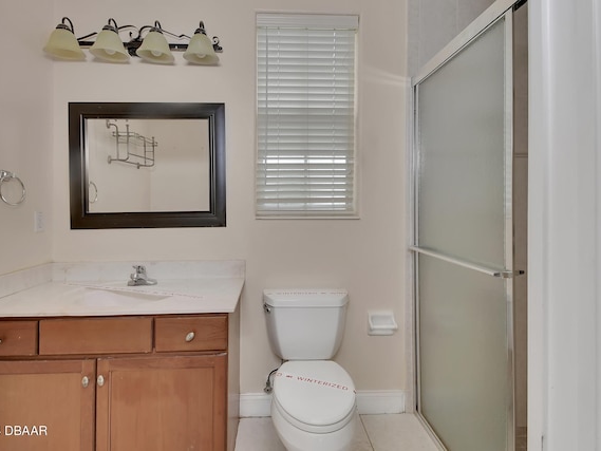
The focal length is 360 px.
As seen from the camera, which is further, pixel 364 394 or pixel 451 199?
pixel 364 394

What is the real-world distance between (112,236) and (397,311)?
1648mm

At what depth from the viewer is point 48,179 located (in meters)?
1.93

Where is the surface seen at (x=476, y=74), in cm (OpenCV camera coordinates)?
(71, -61, 146)

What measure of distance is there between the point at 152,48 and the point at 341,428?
191cm

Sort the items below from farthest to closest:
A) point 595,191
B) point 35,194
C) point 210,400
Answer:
point 35,194, point 210,400, point 595,191

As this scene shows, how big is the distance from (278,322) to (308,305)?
0.18 m

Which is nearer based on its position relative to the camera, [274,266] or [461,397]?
[461,397]

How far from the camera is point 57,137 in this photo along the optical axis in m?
1.97

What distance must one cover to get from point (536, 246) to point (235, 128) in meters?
1.82

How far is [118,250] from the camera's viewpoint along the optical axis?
2.00m

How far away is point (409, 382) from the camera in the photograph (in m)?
2.07

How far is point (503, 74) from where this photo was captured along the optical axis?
1.29m

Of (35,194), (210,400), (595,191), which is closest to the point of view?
(595,191)

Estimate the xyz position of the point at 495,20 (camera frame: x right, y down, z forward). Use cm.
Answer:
(71, -74, 132)

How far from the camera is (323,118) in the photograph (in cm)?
205

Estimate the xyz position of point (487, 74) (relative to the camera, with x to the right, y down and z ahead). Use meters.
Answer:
(0.71, -0.57, 1.39)

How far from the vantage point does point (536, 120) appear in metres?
0.38

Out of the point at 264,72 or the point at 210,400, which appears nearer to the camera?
the point at 210,400

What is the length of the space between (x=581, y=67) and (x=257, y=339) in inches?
76.5

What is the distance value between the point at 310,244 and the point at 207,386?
92 cm

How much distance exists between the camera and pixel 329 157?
2057mm

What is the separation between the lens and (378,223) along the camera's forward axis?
207cm
